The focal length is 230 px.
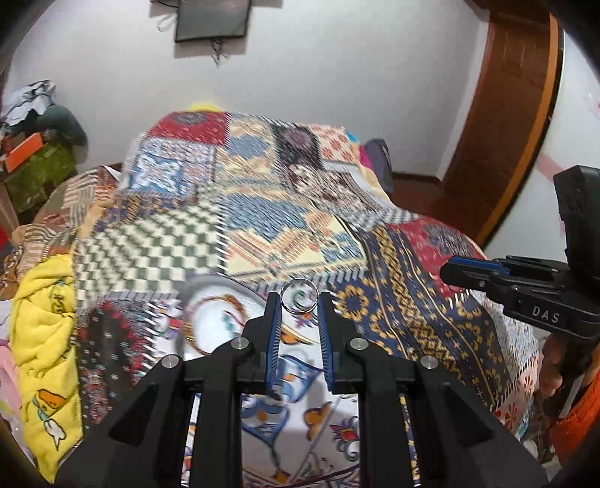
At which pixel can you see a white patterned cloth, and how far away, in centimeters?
(300, 413), 15.8 centimeters

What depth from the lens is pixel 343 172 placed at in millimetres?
673

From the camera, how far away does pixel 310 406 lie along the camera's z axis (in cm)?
16.5

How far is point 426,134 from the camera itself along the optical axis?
161.4 cm

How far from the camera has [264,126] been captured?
67.5 centimetres

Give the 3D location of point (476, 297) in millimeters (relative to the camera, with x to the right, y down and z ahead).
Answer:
(233, 74, 234)

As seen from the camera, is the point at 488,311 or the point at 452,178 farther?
the point at 452,178

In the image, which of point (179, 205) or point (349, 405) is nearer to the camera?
point (349, 405)

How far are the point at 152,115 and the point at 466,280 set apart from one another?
1574mm

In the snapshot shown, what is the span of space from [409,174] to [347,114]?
892mm

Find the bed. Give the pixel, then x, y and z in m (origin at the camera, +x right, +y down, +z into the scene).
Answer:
(244,195), at (-0.092, -0.075, 0.361)

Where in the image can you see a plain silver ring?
[299, 296]

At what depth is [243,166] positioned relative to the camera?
0.558m

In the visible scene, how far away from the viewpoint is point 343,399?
0.568ft

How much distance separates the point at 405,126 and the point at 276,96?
3.395ft

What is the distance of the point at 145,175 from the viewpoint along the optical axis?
415 mm

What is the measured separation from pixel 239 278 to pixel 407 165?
2.017 metres

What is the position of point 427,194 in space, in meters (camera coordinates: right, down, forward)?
(1.139, -0.429, 1.827)

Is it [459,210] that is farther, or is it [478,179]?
[459,210]

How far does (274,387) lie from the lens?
17.0 cm
